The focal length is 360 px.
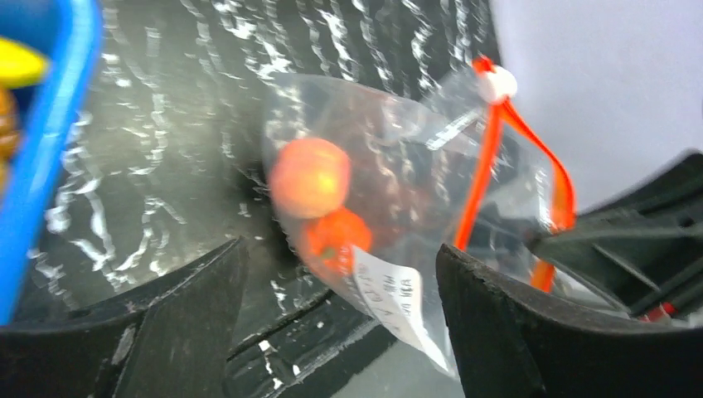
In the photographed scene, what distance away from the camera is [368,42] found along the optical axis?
492 mm

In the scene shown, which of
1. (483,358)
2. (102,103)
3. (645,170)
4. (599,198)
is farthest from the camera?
(599,198)

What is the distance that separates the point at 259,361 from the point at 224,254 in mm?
323

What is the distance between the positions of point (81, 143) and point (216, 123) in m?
0.118

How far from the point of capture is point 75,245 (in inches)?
11.72

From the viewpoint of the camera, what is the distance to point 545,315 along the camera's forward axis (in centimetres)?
7.2

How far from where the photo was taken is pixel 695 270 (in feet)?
0.671

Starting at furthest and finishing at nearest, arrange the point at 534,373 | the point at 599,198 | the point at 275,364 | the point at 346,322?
1. the point at 599,198
2. the point at 346,322
3. the point at 275,364
4. the point at 534,373

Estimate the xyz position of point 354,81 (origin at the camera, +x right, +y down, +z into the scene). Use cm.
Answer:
(1.2, -16.1, 47.8)

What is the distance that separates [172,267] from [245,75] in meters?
0.213

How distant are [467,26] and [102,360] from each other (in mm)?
712

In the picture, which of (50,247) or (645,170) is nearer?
(50,247)

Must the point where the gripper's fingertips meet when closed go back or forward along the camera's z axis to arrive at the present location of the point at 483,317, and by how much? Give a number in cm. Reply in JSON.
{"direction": "back", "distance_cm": 5.2}

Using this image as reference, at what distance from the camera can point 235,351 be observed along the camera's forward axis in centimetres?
38.2

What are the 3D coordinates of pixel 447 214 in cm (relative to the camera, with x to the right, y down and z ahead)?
(6.0, 0.7, 21.2)

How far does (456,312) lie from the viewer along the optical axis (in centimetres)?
12.1

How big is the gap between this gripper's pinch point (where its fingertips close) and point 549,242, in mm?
140

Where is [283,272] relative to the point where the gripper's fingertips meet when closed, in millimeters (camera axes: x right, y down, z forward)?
(-69, 62, 265)

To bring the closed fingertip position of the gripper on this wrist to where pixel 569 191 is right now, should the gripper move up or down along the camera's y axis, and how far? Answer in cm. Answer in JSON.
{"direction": "up", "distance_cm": 2.5}

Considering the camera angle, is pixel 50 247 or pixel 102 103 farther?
pixel 102 103

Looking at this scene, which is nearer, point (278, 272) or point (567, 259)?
point (567, 259)

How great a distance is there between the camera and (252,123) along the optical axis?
39.1cm

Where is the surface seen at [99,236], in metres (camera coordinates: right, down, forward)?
(-0.213, 0.030, 0.307)

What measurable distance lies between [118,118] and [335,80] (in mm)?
249

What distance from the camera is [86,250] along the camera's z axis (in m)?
0.302

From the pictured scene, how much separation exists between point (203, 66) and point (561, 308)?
1.233 ft

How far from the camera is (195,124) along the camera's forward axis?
355 millimetres
